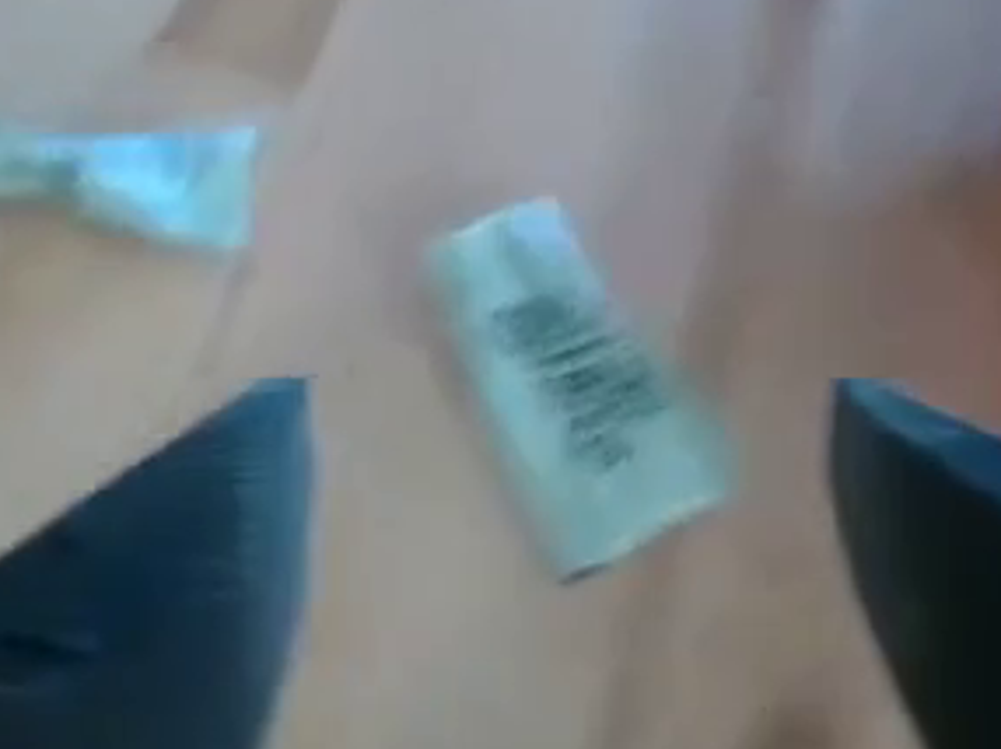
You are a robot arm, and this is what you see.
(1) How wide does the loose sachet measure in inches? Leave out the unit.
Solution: 1.2
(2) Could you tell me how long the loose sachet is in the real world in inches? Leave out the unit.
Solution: 2.6
